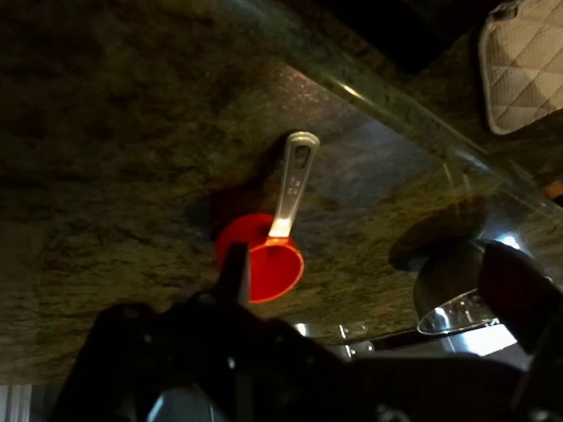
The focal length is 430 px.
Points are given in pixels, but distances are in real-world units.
(1) What is the direct line distance between point (160,198) and point (84,100)? A rough figure will do.
Solution: Approximately 3 inches.
(2) What is the direct line distance between point (303,115) and point (51,34)? A rough figure will do.
Solution: Approximately 5 inches.
(3) What is the direct line distance between point (214,230) and point (415,127)? A rough figure will do.
Solution: Approximately 6 inches.
(4) Okay, point (303,115) versus point (214,230): which one's closer to the camera?
Solution: Point (303,115).
(5) Point (326,194) — depth? A rough figure will do.
Solution: Approximately 12 inches.
(6) What depth would a depth sensor at the camera report for point (160,198)? A rough figure will do.
Solution: Approximately 10 inches.
